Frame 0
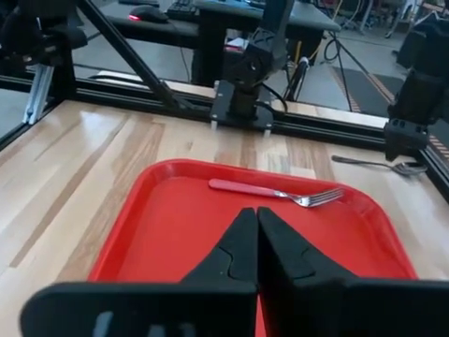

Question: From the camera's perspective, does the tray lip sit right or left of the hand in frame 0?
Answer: left

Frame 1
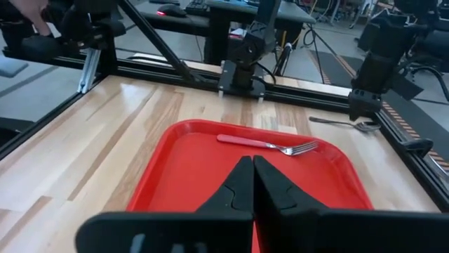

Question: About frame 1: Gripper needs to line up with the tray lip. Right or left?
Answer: left

